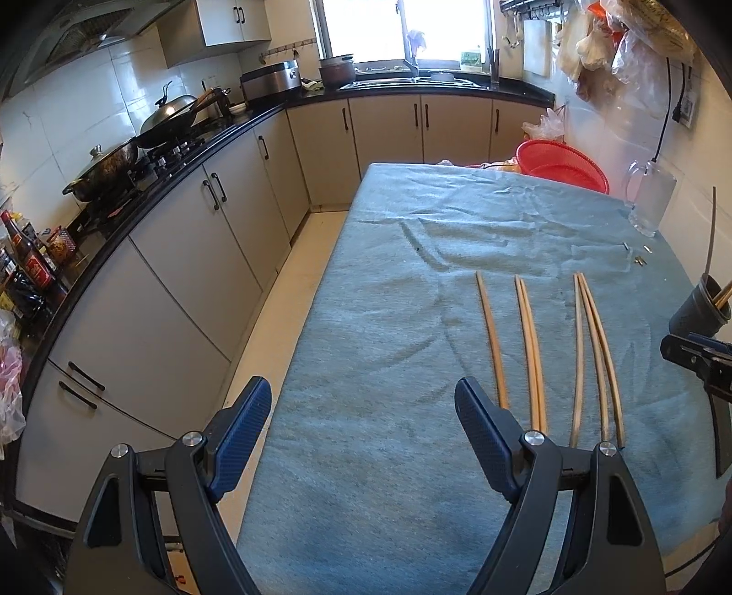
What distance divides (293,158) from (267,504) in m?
1.639

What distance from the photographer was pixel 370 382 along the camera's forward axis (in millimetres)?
254

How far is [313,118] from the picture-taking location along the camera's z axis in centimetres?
127.5

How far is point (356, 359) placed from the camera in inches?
10.67

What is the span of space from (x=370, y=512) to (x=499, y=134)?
5.233ft

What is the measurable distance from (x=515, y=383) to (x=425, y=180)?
0.405m

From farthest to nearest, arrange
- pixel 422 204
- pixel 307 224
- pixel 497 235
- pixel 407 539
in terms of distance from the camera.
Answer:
pixel 307 224 > pixel 422 204 > pixel 497 235 > pixel 407 539

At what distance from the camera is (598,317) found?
0.255 meters

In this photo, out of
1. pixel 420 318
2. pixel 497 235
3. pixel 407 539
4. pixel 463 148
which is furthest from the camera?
pixel 463 148

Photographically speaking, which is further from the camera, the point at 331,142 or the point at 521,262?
the point at 331,142

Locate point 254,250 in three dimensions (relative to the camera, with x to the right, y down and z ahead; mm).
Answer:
(-496, -248, 1194)

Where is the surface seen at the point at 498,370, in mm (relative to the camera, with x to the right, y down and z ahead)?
(129, 63, 241)

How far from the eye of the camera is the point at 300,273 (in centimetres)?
144.4

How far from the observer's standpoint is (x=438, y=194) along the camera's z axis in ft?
1.490

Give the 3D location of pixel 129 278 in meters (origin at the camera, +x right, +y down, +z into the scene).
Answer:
(-0.633, -0.071, 0.564)

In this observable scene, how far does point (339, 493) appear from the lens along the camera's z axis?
19.1 cm

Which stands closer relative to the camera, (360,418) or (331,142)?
(360,418)

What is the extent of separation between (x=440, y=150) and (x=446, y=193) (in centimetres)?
109.9

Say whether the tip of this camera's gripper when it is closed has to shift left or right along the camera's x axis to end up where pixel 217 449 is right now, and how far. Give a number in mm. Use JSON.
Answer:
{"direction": "left", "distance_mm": 44}

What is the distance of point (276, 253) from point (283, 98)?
893 millimetres

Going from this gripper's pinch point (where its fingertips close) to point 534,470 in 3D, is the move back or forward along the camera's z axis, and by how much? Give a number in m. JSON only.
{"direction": "back", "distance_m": 0.074}

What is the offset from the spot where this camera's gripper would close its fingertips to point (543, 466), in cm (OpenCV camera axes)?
(5.1, 1.0, -7.4)

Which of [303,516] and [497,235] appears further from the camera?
[497,235]

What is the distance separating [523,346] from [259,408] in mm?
259

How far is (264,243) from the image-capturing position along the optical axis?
1.277 m

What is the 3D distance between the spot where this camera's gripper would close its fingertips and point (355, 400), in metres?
0.125

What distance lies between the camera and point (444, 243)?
36.7cm
